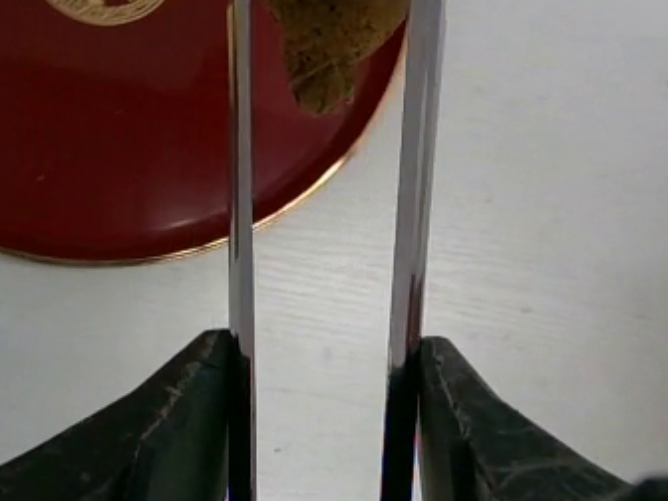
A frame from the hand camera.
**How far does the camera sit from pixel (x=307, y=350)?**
About 39.0 centimetres.

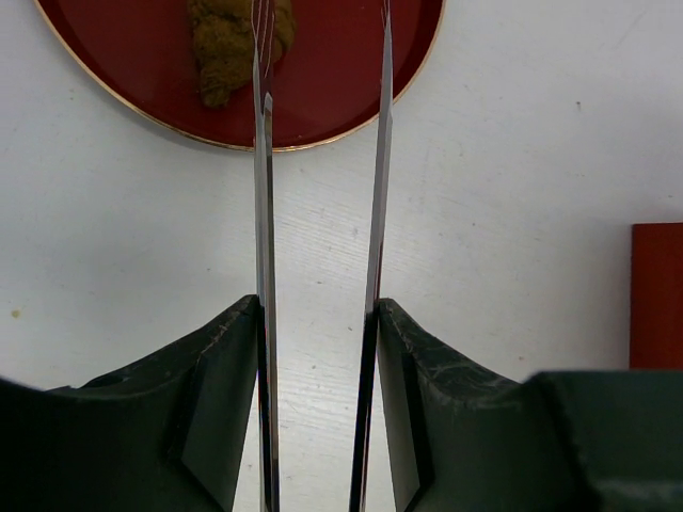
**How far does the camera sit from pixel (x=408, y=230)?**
About 36.2 centimetres.

